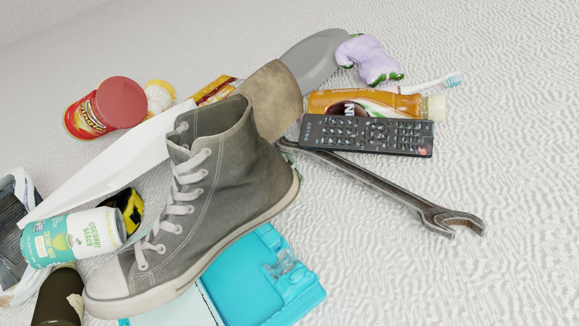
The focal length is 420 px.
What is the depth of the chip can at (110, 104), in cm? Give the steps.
Edge pixels: (62, 120), (145, 94)
Actual size across the line of sight ≈ 15.6 cm
Size in pixels = sqrt((145 - 62)^2 + (120 - 94)^2) = 87 px
Depth = focal length * actual size / size in pixels = 420 * 15.6 / 87 = 75.3 cm
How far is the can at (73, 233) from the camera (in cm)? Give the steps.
Edge pixels: (20, 248), (124, 224)
Actual size across the line of sight ≈ 12.4 cm
Size in pixels = sqrt((124 - 20)^2 + (248 - 224)^2) = 107 px
Depth = focal length * actual size / size in pixels = 420 * 12.4 / 107 = 48.7 cm
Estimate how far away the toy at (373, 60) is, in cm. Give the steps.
Edge pixels: (356, 34), (397, 80)
Actual size across the line of sight ≈ 9.2 cm
Size in pixels = sqrt((397 - 356)^2 + (80 - 34)^2) = 62 px
Depth = focal length * actual size / size in pixels = 420 * 9.2 / 62 = 62.3 cm
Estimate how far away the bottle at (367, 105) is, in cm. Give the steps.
Edge pixels: (306, 98), (447, 108)
Actual size across the line of sight ≈ 17.4 cm
Size in pixels = sqrt((447 - 306)^2 + (108 - 98)^2) = 141 px
Depth = focal length * actual size / size in pixels = 420 * 17.4 / 141 = 51.8 cm
